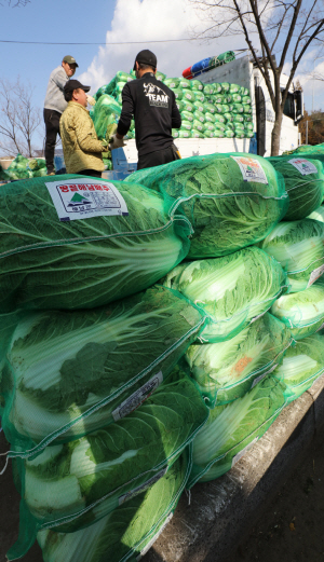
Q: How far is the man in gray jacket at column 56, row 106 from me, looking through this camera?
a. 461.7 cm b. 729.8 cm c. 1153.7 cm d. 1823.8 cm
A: a. 461.7 cm
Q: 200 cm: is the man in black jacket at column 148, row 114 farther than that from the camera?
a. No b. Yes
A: b. Yes
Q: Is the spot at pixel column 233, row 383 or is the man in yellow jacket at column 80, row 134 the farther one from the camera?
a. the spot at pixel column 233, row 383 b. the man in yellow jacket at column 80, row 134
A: b. the man in yellow jacket at column 80, row 134
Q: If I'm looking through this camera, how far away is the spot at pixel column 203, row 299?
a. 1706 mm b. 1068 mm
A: a. 1706 mm
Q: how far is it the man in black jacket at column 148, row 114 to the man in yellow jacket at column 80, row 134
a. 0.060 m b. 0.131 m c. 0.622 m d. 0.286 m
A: c. 0.622 m
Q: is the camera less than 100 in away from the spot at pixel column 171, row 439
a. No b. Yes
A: b. Yes
